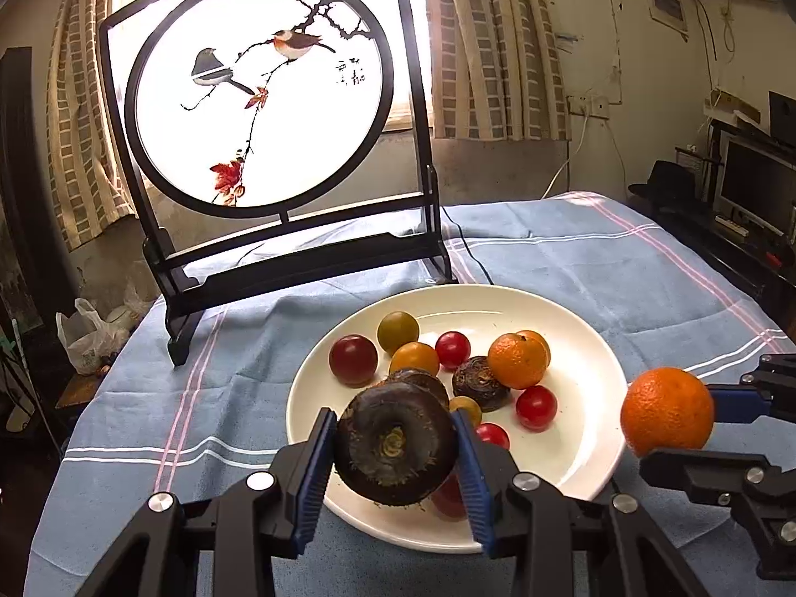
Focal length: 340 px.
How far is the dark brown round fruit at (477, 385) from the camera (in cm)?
25.3
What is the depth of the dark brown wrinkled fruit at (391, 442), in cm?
10.9
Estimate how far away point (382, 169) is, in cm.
97.6
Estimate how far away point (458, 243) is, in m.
0.492
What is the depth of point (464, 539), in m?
0.153
